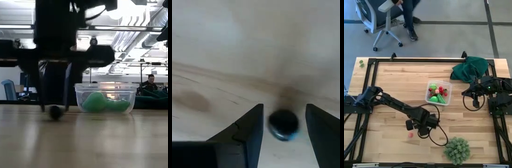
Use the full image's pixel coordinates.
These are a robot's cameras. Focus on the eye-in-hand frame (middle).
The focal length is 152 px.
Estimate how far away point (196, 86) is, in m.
0.125
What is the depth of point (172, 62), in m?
0.120
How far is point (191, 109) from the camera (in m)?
0.132
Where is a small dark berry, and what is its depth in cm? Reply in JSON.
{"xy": [283, 123], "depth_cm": 11.7}
